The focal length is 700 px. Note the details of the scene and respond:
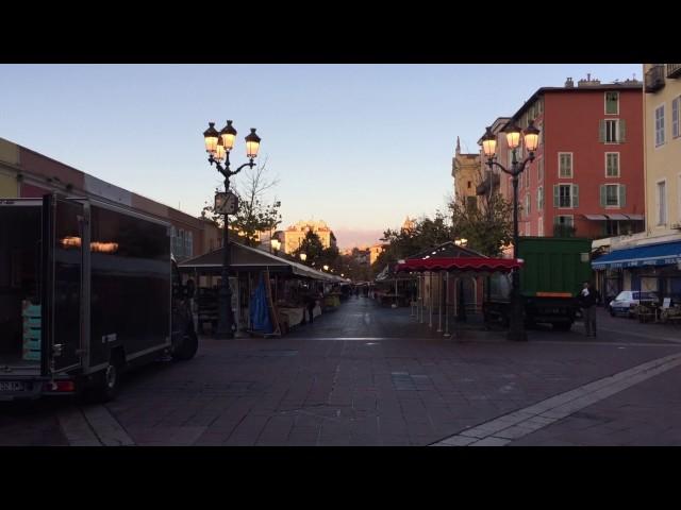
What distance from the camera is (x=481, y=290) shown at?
34.5m

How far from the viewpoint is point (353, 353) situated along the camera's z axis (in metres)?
15.5

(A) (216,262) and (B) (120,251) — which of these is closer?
(B) (120,251)

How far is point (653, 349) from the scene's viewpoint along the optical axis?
16.9m

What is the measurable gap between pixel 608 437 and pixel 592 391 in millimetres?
3200

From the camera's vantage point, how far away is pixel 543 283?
2266 centimetres

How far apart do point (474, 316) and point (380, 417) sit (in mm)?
25441

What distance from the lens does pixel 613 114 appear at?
54.3m

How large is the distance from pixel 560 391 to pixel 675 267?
2568cm

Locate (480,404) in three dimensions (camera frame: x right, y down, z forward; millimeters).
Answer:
(1841, 1967, 9195)

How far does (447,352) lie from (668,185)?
21570mm

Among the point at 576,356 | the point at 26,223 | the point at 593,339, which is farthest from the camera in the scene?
the point at 593,339

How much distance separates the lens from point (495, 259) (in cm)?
1905

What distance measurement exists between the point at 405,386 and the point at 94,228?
509 centimetres

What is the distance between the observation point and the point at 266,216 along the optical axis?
120 ft

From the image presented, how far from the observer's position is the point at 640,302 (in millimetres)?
29875

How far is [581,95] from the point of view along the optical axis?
5447 centimetres

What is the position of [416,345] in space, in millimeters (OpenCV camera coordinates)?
(1876, 2243, 17234)

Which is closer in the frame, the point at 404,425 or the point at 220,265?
the point at 404,425

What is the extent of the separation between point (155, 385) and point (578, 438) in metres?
6.66

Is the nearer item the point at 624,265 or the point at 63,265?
the point at 63,265

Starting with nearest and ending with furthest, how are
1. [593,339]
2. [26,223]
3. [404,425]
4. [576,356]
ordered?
[404,425]
[26,223]
[576,356]
[593,339]

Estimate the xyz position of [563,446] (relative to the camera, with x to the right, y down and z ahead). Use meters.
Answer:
(2.21, 1.91, 6.95)
